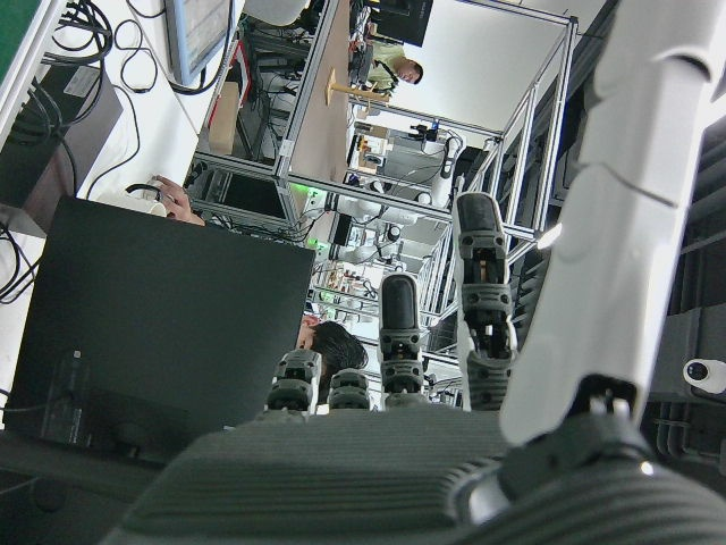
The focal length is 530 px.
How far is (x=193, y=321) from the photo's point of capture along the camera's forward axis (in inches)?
24.01

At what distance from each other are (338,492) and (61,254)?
642 millimetres

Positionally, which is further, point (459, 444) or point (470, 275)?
point (470, 275)

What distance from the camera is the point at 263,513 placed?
0.075 metres

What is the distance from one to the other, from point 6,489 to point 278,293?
378 millimetres

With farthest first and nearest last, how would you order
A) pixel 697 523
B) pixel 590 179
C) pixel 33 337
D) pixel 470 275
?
pixel 33 337
pixel 470 275
pixel 590 179
pixel 697 523

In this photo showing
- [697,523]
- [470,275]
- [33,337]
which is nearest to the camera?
[697,523]

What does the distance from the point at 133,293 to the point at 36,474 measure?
20.8 cm

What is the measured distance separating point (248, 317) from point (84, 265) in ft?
0.662

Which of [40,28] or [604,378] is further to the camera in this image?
[40,28]

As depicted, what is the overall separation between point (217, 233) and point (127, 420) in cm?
24.1

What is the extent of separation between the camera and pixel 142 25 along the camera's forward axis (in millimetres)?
894

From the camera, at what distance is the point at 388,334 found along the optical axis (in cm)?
22.6

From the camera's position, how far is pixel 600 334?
0.254ft

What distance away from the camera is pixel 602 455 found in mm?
70

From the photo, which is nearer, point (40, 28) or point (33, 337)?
point (40, 28)

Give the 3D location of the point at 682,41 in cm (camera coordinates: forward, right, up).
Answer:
(8.2, 5.0, 3.7)

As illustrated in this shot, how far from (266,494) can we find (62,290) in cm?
63.2

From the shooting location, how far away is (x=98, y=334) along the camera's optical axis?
2.007 feet

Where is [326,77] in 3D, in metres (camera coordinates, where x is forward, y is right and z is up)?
(2.713, -0.198, 1.023)

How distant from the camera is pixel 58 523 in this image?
624 mm

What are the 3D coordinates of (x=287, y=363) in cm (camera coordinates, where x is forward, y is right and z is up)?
(21.2, -3.1, -3.5)

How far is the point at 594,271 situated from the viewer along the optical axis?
3.14 inches
